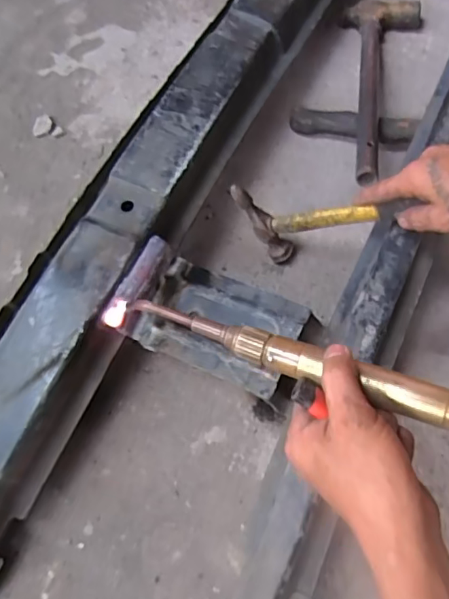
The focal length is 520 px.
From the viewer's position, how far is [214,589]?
48.3cm

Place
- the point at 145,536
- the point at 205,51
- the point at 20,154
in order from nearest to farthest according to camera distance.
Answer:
1. the point at 145,536
2. the point at 205,51
3. the point at 20,154

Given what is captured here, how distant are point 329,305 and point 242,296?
123 mm

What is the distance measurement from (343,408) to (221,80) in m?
0.42

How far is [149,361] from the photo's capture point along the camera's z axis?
1.851 feet

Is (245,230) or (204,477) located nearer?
(204,477)

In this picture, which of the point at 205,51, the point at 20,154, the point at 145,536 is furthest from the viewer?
the point at 20,154

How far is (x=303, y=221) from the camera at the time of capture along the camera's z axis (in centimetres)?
53.6

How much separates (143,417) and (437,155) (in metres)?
0.38

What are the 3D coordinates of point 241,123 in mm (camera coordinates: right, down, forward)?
(22, -212, 597)

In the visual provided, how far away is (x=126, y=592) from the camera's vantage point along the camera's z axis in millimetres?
488

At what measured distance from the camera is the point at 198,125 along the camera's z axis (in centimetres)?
55.4

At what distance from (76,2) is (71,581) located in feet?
2.66

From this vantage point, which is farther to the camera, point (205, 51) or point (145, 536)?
point (205, 51)

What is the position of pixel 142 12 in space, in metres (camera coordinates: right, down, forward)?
(-0.126, -0.457, 0.789)

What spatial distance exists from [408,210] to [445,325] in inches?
6.38

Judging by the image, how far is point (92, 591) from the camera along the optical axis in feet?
1.62

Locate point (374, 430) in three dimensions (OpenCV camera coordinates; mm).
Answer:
(91, 77, 312)

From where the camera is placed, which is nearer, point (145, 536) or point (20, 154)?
point (145, 536)

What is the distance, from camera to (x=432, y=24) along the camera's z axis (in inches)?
29.24

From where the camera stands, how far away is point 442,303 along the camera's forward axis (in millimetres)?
560

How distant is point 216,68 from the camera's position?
0.58 m

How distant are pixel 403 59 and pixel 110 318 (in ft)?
1.81
